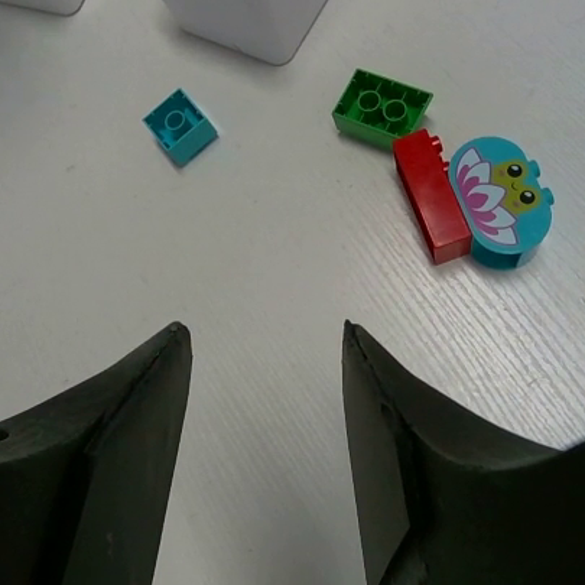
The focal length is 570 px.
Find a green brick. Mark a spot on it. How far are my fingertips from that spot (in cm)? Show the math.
Where the fingertips would meet: pixel (265, 337), depth ≈ 14.9 cm
Green brick: pixel (380, 110), depth ≈ 31.7 cm
Forward = object depth − fingertip depth = 31.7 − 14.9 = 16.8 cm
Right of the fingertips ≈ 5.8 cm
Down from the fingertips ≈ -10.9 cm
Distance = √(forward² + right² + down²) = √(16.8² + 5.8² + (-10.9)²) = 20.8 cm
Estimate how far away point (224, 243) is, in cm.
34.2
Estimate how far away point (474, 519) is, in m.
0.051
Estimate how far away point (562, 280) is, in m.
0.287
